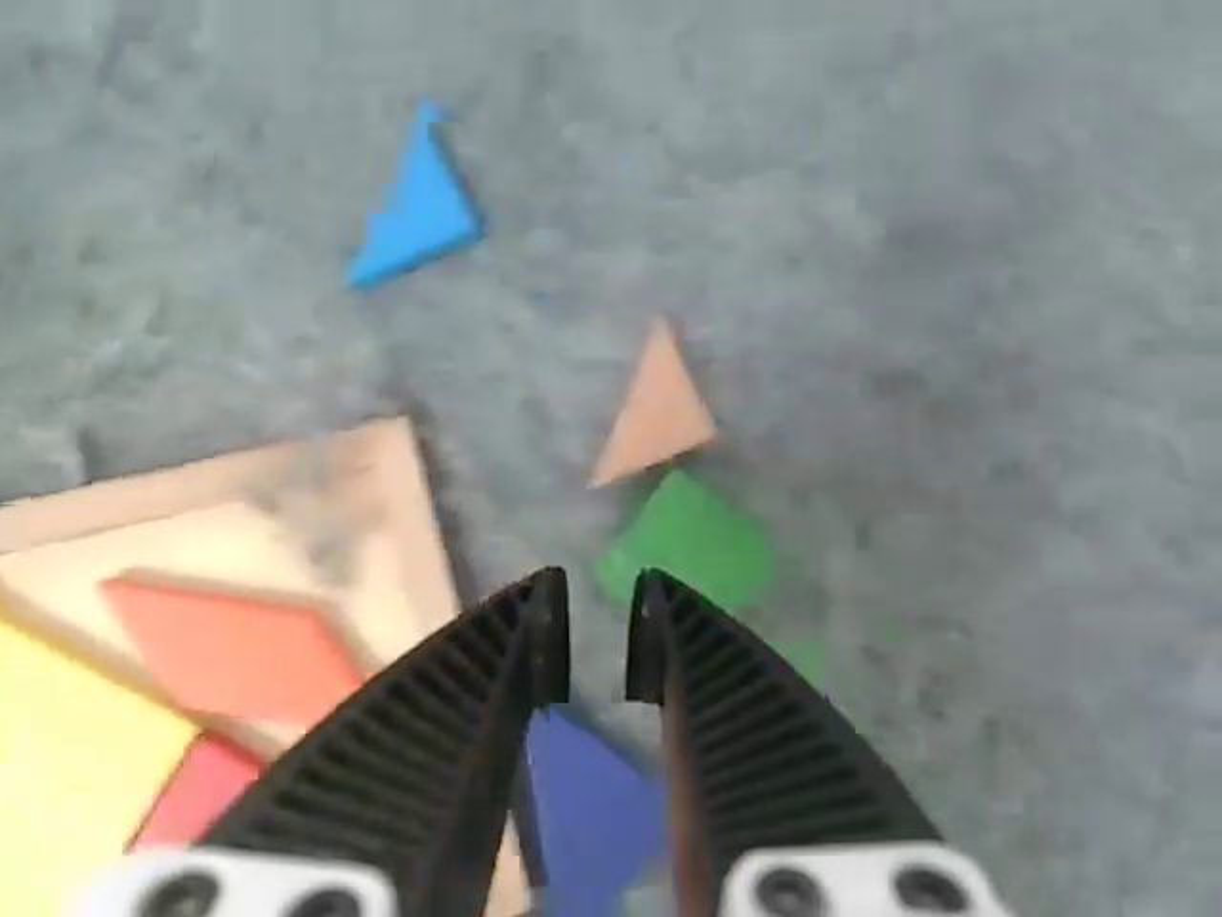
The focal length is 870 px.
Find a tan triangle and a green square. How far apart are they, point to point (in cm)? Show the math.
Tan triangle: at (653, 409), depth ≈ 22.3 cm
Green square: at (692, 541), depth ≈ 22.1 cm
Offset across the image ≈ 3.5 cm
Depth offset = 22.3 - 22.1 = 0.2 cm
Distance = √(offset across the image² + depth offset²) = √(3.5² + 0.2²) = 3.5 cm
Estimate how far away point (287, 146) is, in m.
0.23
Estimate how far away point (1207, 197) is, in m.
0.26
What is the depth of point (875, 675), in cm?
23.8
